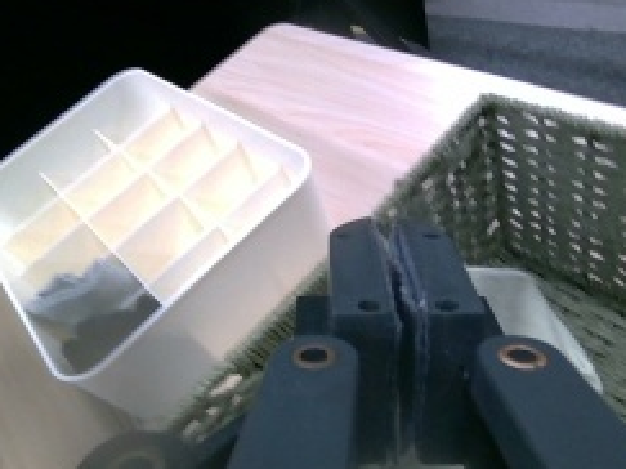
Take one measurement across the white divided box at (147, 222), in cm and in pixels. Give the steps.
Physical size ≈ 20.2 cm
Edge pixels: (33, 339), (246, 122)
Size in pixels = √((246 − 33)² + (339 − 122)²) = 304 px
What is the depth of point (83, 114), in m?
0.52
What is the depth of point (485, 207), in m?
0.31
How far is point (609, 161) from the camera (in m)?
0.25
